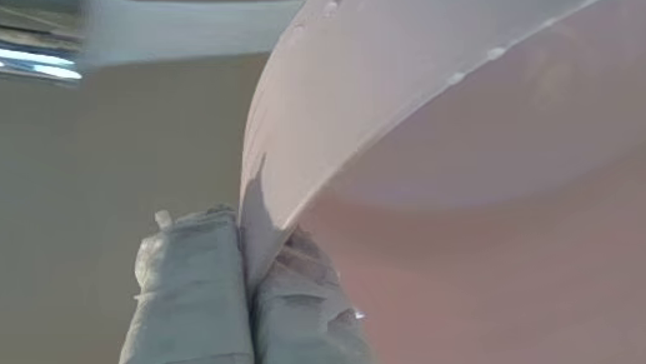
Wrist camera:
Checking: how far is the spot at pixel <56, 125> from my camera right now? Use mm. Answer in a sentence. The spot at pixel <56, 125> is at a depth of 454 millimeters.
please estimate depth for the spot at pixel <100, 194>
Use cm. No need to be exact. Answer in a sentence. From the viewpoint of this photo, the spot at pixel <100, 194> is 48 centimeters away.
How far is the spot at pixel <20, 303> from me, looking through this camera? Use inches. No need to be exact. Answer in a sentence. In this image, the depth of the spot at pixel <20, 303> is roughly 19 inches.
